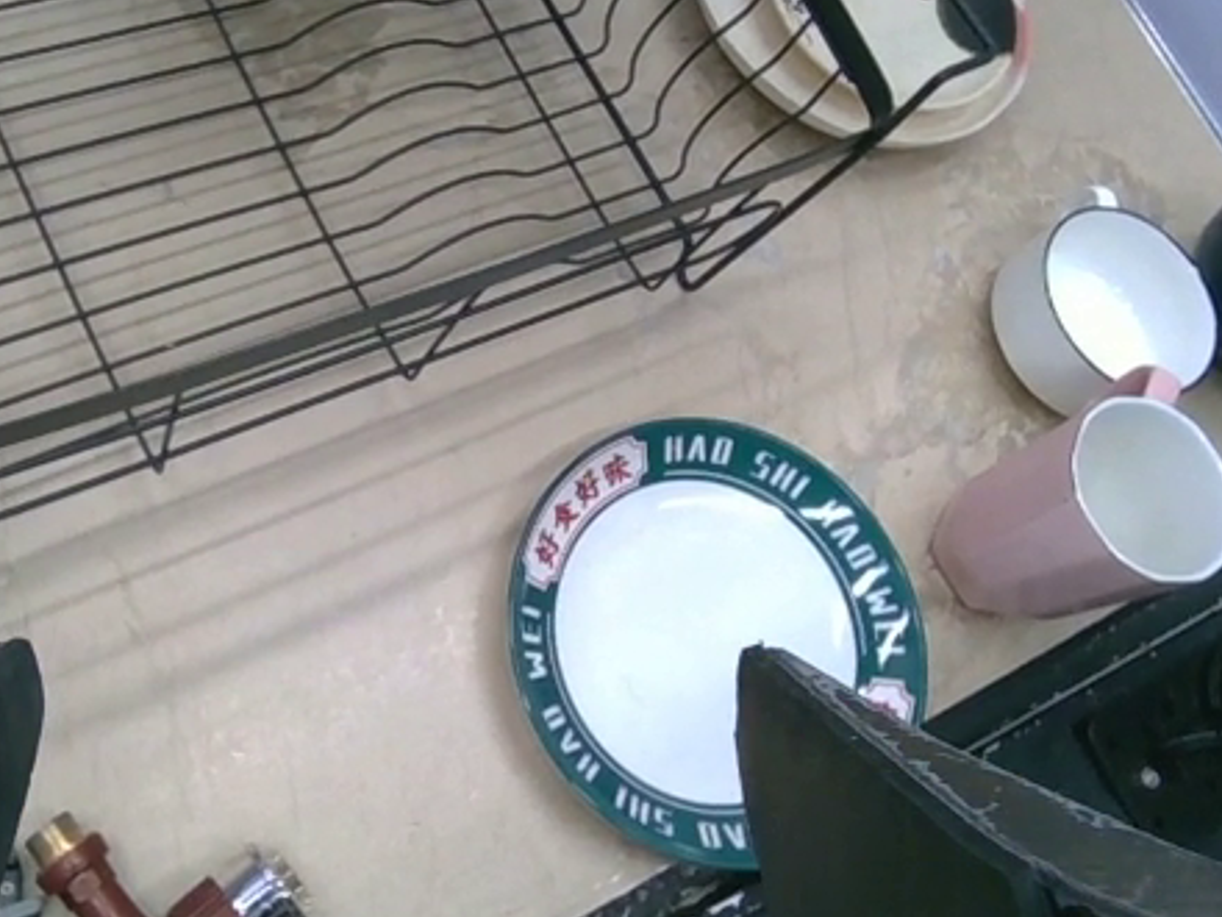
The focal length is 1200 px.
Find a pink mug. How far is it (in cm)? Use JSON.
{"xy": [1092, 523], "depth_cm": 48.3}
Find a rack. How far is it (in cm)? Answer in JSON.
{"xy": [276, 140], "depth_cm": 57.8}
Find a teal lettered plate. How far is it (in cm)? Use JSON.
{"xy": [701, 551], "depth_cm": 55.5}
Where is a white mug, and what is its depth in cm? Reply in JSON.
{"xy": [1101, 307], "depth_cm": 61.4}
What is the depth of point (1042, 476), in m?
0.510
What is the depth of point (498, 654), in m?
0.522
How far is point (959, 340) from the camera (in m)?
0.642
